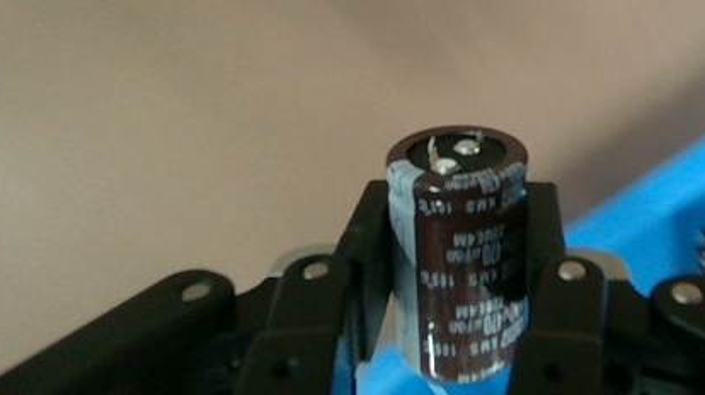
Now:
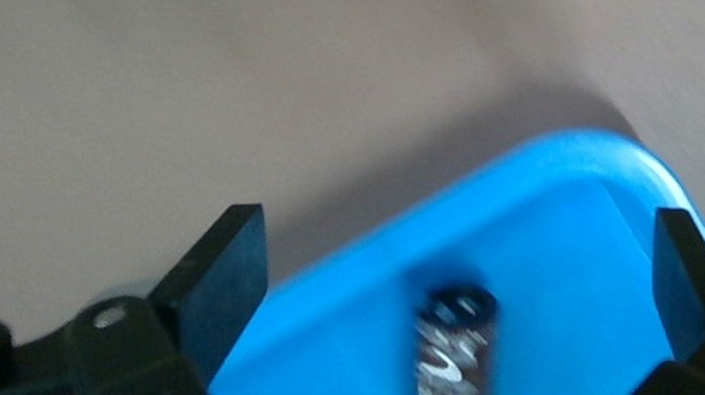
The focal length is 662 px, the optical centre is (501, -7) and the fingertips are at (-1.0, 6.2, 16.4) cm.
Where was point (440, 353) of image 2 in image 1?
out of view
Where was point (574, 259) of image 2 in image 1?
out of view
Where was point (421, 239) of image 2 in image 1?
[692, 181]
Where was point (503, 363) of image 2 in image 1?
out of view
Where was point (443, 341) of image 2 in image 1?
out of view
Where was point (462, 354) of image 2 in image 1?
out of view
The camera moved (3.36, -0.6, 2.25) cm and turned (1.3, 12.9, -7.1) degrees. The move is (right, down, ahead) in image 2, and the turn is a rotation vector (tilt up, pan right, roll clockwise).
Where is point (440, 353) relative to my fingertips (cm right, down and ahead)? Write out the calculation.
In image 1: out of view, so can't triangulate
Depth by eye: about 21.8 cm
Right of the camera = (x - centre x) * depth / focal length = (440 - 501) * 21.8 / 662 = -2.0 cm
Down from the camera = (y - centre y) * depth / focal length = (353 - (-7)) * 21.8 / 662 = 11.9 cm
From the fingertips = (right, down, depth) - fingertips = (-2.0, 11.9, 21.8) - (-1.0, 6.2, 16.4) = (-1.0, 5.7, 5.4) cm
Between the fingers? no
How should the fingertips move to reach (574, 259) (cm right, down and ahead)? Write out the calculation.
In image 1: out of view, so can't triangulate
Depth by eye: about 24.1 cm
Right of the camera = (x - centre x) * depth / focal length = (574 - 501) * 24.1 / 662 = 2.7 cm
Down from the camera = (y - centre y) * depth / focal length = (259 - (-7)) * 24.1 / 662 = 9.7 cm
From the fingertips = (right, down, depth) - fingertips = (2.7, 9.7, 24.1) - (-1.0, 6.2, 16.4) = (3.7, 3.5, 7.7) cm
Between the fingers? no
